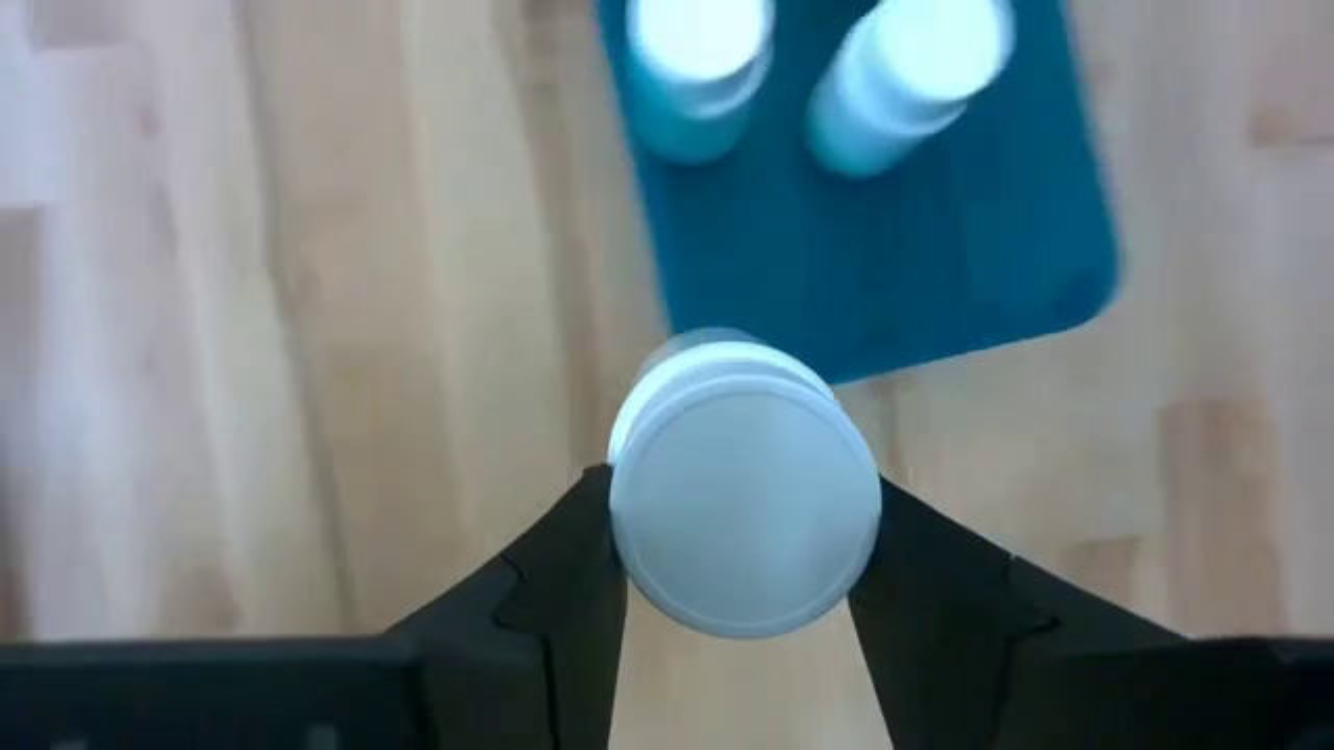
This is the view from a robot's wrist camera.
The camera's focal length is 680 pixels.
Prompt: If you scatter-plot the objects' pixel coordinates on matplotlib's default y-up axes without inverting them, which of the white pill bottle seen at (924, 53) or the white bottle cap seen at (747, 478) is plotted lower?
Response: the white pill bottle

Prompt: If you cut the photo in half but wanted to keep the white pill bottle seen at (924, 53), which half would you throw away, right or left?
Response: left

Prompt: If the camera pans left, will the white pill bottle seen at (924, 53) drift toward the middle of the frame?
Response: no

Prompt: If a flash went off at the camera, which object would its light reach first, the white bottle cap seen at (747, 478) or the white pill bottle seen at (924, 53)?
Response: the white bottle cap

